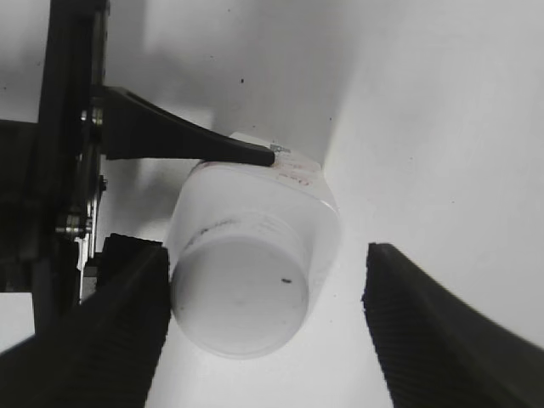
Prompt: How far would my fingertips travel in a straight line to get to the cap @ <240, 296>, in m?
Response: 0.010

